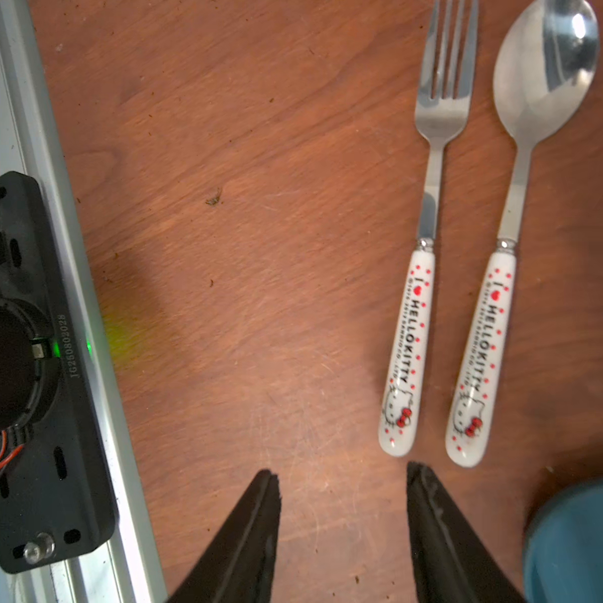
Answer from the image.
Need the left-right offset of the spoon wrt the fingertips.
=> Best guess: 7.7 centimetres right.
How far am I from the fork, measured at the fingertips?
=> My estimate: 15.4 centimetres.
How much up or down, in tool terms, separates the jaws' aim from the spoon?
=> Moving 10.4 centimetres up aligns it.
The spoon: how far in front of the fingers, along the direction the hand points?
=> About 9.5 centimetres along the axis.
